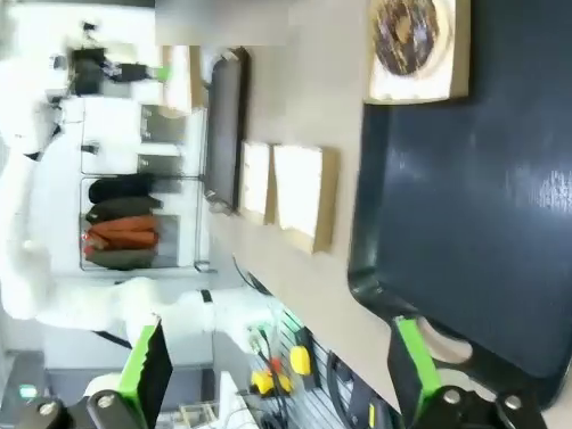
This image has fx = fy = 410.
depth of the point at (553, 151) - 25.8 centimeters.
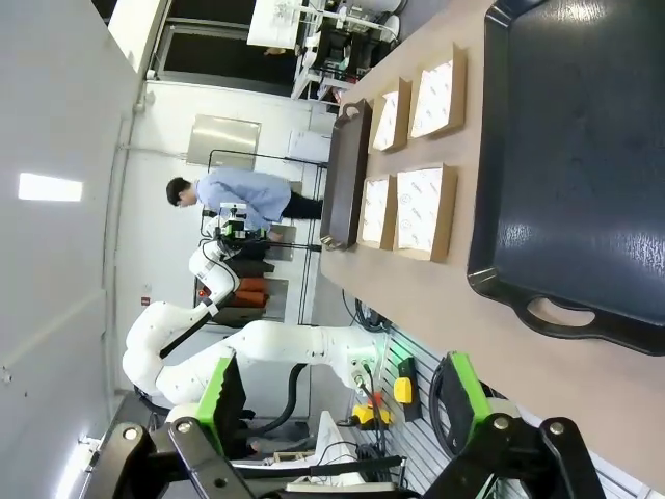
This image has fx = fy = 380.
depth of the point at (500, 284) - 40.6 centimeters.
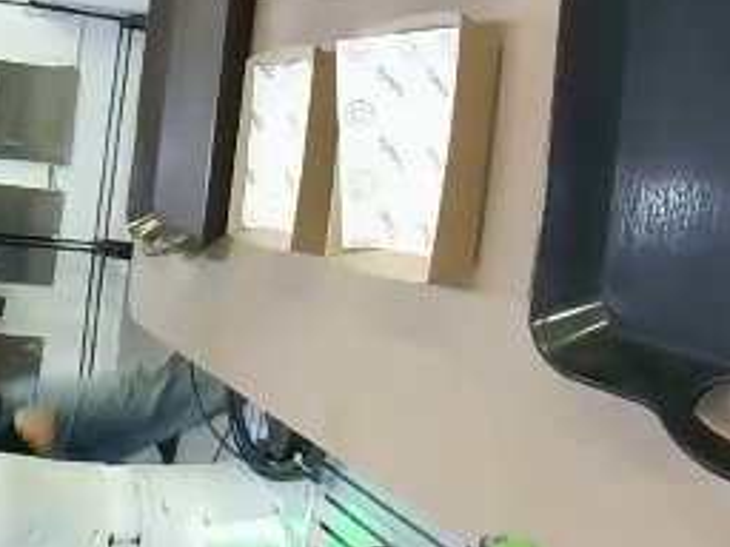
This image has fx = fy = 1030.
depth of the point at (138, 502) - 101.6 centimeters.
